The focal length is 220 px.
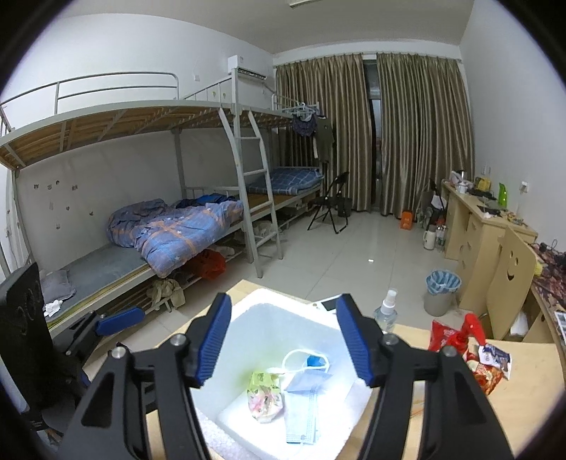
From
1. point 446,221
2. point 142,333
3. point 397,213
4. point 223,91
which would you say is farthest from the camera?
point 397,213

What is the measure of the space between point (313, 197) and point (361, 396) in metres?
3.397

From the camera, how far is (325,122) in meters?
2.959

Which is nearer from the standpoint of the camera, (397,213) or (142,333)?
(142,333)

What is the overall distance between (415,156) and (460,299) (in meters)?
2.332

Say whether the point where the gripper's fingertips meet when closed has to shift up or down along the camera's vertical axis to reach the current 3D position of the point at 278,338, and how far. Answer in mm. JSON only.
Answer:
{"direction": "down", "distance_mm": 89}

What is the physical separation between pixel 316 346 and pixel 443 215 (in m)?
2.805

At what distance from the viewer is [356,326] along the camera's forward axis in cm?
8.9

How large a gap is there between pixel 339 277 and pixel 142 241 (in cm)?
156.5

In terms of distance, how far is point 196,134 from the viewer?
231.8cm

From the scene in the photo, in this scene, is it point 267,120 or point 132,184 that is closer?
point 132,184

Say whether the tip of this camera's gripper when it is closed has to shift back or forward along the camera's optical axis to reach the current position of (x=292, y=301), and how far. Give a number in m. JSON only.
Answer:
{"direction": "forward", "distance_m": 0.118}

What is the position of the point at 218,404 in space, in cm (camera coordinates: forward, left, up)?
(21.5, 8.5, -21.4)

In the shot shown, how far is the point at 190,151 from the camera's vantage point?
2.315 metres

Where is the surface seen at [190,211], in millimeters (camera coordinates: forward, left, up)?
(1535, 709, 228)

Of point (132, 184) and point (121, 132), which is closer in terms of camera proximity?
point (121, 132)

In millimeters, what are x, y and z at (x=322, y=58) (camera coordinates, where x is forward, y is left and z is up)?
(2669, -657, 3098)

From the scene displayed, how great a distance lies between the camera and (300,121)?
2411mm

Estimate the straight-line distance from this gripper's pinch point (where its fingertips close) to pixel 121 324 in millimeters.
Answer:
168

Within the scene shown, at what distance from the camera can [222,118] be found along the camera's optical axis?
1.453 metres

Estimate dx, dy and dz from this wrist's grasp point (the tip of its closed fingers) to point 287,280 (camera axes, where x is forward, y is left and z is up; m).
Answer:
(1.708, -0.030, -0.302)

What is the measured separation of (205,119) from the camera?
1833 mm

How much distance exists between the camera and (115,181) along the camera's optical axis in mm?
1595

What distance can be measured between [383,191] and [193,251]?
2.959 metres

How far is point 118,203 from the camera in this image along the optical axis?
1.666m

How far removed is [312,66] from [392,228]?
3008 mm

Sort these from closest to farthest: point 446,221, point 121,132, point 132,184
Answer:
point 121,132
point 132,184
point 446,221
